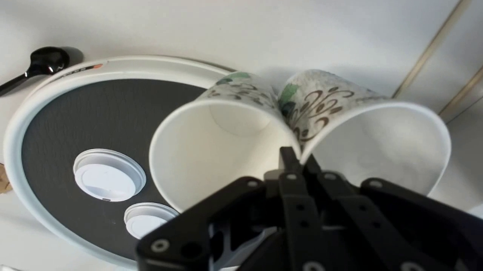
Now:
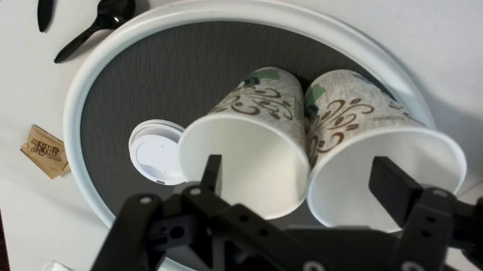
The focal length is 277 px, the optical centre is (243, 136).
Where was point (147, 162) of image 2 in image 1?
[93, 184]
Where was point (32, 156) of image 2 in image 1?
out of view
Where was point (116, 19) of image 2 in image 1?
[50, 68]
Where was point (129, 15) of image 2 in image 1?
[64, 64]
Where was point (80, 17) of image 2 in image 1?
[14, 59]
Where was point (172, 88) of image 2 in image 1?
[111, 125]
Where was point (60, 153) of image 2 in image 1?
[1, 174]
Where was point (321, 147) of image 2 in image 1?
moved
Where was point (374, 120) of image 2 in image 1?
moved
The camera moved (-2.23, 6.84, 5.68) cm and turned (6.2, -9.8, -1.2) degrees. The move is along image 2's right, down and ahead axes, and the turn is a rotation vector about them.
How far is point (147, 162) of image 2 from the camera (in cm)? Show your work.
Match in image 1: (93, 184)
Lens distortion: small
Corrected for the turn = (93, 184) rotated by (-6.2, 9.8, 1.2) degrees = (146, 208)
Parallax in y = 208 - 162 = 46 px
Pixels from centre = 208 - 136 = 72 px
Depth = (focal length * move down - pixels from centre * move ahead) / parallax = (277 * 6.84 - 72 * 5.68) / 46 = (1894.68 - 408.96) / 46 = 1485.72 / 46 = 32.3 cm
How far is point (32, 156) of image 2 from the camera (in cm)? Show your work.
Match in image 1: out of view, so can't triangulate
Depth ≈ 38.7 cm
